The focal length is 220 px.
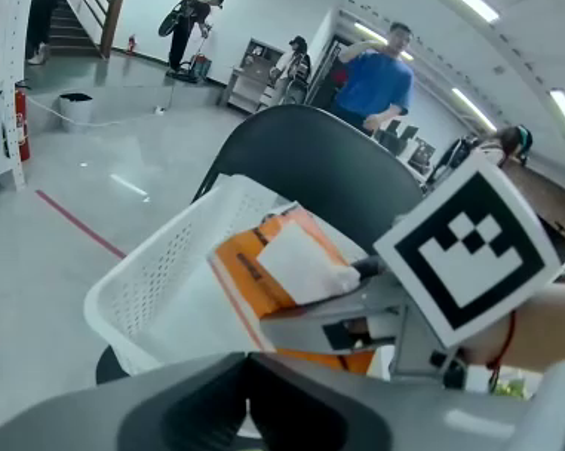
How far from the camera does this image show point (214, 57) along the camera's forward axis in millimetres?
3412

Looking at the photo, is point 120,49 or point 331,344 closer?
point 331,344

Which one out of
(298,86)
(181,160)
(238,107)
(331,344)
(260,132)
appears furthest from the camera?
(238,107)

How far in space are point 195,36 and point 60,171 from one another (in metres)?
3.859

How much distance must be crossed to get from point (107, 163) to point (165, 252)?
4.699ft

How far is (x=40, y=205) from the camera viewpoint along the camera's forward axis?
2.309 feet

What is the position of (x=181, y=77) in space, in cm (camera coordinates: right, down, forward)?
(-150.1, -238.0, 297.3)

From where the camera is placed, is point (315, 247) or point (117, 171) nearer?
point (315, 247)

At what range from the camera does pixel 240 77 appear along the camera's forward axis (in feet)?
11.471

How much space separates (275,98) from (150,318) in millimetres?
3467

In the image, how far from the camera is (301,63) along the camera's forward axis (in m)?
2.855

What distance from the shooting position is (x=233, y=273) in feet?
0.593

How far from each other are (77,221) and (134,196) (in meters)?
0.364

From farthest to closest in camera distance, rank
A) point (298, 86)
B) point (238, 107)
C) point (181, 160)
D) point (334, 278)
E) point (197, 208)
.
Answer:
point (238, 107)
point (298, 86)
point (181, 160)
point (197, 208)
point (334, 278)

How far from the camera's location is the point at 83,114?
119.1 centimetres

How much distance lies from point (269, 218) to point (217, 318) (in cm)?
29.4

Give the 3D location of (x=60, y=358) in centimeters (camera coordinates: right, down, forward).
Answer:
(-66.6, 40.6, 40.8)

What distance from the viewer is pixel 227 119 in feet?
10.313

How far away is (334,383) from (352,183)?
15.74 inches

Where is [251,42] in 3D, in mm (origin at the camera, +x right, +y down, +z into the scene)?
(-415, -3133, 3229)

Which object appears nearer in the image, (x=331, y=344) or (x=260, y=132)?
(x=331, y=344)

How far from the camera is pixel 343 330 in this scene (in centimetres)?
13.0

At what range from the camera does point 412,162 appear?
3.024 m
